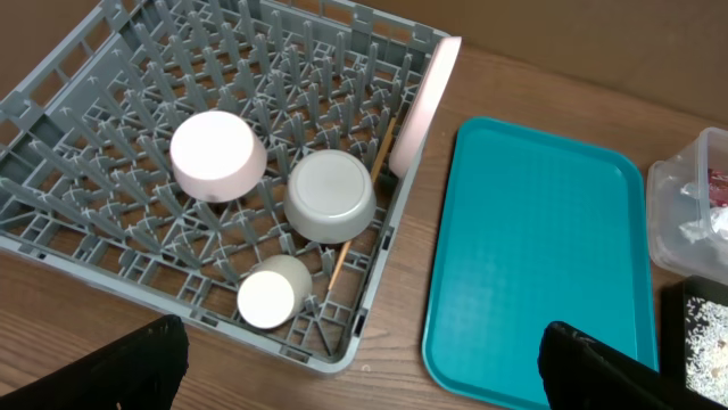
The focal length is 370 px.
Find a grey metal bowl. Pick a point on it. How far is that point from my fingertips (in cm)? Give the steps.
Where the fingertips would meet: pixel (362, 337), depth ≈ 9.5 cm
Grey metal bowl: pixel (331, 197), depth ≈ 42.8 cm
Ahead = object depth - fingertip depth = 42.8 - 9.5 = 33.3 cm
Right of the fingertips ≈ -3.9 cm
Down from the fingertips ≈ -4.4 cm
Straight-line distance = √(ahead² + right² + down²) = √(33.3² + (-3.9)² + (-4.4)²) = 33.8 cm
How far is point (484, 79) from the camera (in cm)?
65.4
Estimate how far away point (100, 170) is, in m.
0.487
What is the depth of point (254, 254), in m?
0.486
